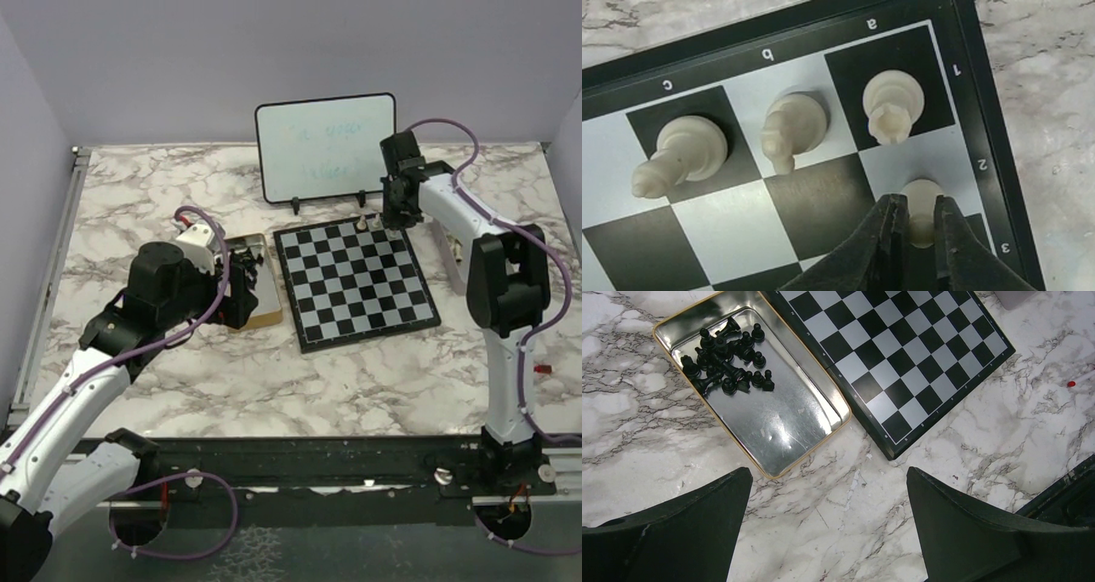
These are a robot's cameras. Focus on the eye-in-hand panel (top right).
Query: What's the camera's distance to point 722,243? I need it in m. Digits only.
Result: 0.184
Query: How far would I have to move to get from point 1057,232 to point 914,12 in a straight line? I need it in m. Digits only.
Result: 0.098
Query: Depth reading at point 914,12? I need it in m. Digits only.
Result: 0.150
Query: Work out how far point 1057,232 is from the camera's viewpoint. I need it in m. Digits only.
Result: 0.184
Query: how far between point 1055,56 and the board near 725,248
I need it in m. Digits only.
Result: 0.126
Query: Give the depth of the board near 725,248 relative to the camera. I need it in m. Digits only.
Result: 0.185
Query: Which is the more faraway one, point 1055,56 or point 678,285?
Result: point 678,285
